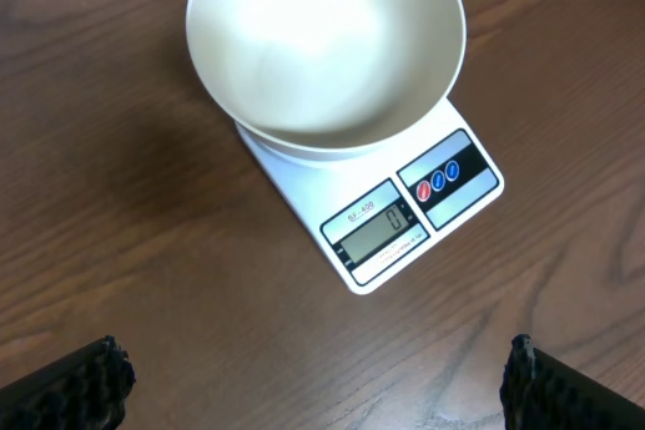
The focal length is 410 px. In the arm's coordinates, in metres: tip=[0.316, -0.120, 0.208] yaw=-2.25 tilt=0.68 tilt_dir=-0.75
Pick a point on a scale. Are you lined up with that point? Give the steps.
Scale: pixel (379, 203)
Where the gripper would land if it went straight down: (303, 333)
Gap right in the picture ~ 0.056 m
Gap up in the picture ~ 0.096 m
Picture right, in the arm's axes = (cos(yaw), sin(yaw)) = (cos(-2.25), sin(-2.25)) = (-0.628, -0.778)
Picture up, in the arm's axes = (-sin(yaw), cos(yaw)) = (0.778, -0.628)
Move = gap right * picture right + gap up * picture up = 0.056 * (-0.628, -0.778) + 0.096 * (0.778, -0.628) = (0.040, -0.104) m
New position = tip + move = (0.316, -0.120) + (0.040, -0.104) = (0.356, -0.224) m
Distance to move = sqrt(0.040**2 + (-0.104)**2) = 0.111 m
Lined up (within 0.02 m)? 0.111 >= 0.02, so no
